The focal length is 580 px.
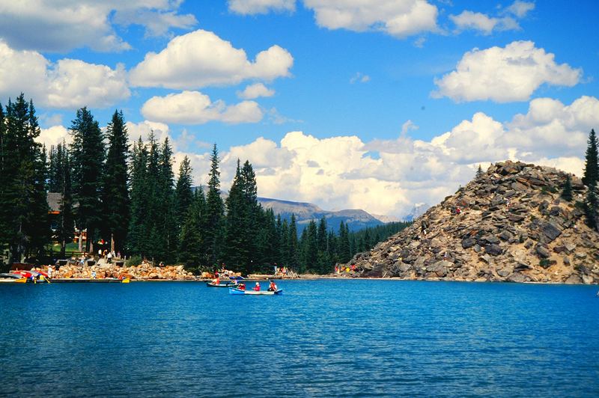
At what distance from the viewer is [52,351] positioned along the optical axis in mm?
42844

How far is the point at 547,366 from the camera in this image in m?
41.1

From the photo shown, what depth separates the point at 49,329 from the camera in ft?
176

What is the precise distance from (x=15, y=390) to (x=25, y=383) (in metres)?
1.67

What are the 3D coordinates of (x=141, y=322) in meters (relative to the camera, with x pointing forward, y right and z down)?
(60.44, -16.42, 12.91)

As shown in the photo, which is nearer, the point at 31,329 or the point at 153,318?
the point at 31,329

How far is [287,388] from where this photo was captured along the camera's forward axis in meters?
33.0

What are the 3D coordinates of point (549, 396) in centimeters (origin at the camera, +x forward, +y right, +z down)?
(3234, 1396, 1104)

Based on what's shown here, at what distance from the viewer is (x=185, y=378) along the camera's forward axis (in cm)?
3466

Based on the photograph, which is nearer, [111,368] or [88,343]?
[111,368]

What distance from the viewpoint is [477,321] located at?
70125 mm

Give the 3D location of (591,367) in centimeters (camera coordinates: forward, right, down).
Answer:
(4047, 2039, 1178)

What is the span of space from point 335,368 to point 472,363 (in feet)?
34.0

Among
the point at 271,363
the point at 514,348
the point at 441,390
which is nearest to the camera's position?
the point at 441,390

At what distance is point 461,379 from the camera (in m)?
36.3

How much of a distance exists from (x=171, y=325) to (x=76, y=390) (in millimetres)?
28602

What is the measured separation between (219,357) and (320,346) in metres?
9.65

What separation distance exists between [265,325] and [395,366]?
2455cm

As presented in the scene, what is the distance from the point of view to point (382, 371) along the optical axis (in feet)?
126

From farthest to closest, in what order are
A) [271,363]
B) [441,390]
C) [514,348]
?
1. [514,348]
2. [271,363]
3. [441,390]

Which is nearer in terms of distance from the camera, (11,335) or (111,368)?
(111,368)

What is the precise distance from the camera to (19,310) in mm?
67500

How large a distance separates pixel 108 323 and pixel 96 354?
58.8 feet
